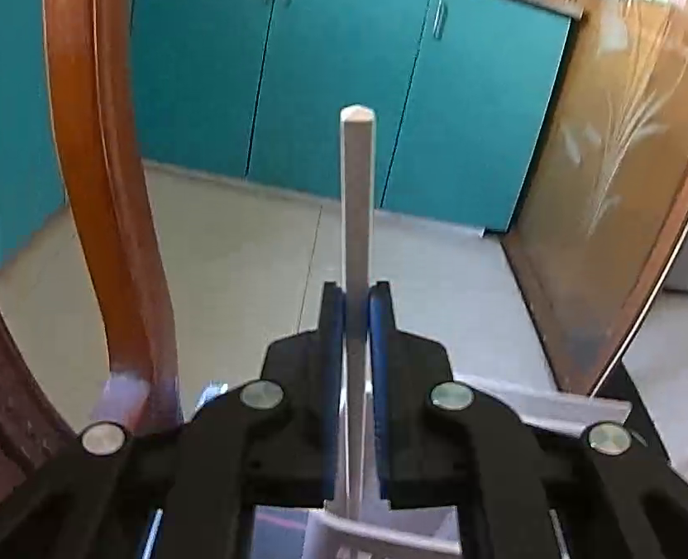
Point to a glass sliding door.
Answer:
[664, 37]

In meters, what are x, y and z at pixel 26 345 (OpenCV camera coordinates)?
(-0.625, 0.162, 0.868)

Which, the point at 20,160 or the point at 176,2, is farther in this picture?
the point at 176,2

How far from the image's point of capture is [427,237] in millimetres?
1576

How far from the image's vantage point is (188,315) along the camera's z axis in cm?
106.2

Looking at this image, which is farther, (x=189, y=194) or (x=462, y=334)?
(x=189, y=194)

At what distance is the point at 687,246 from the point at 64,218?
1.897m

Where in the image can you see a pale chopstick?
(355, 203)

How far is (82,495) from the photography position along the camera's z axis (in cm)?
6.0

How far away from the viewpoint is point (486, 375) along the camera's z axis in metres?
1.116

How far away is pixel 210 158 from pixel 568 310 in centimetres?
111.0

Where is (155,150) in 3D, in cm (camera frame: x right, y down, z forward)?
(-59.8, -38.5, 148.4)

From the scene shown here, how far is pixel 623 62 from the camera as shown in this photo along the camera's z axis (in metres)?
0.990

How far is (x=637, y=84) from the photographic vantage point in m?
0.929

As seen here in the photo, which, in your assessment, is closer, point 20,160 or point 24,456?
point 24,456

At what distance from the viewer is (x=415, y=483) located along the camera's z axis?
71mm

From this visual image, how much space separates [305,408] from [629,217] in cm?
104.1

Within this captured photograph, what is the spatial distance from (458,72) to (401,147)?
28.0 centimetres

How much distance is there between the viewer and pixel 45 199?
3.635 feet
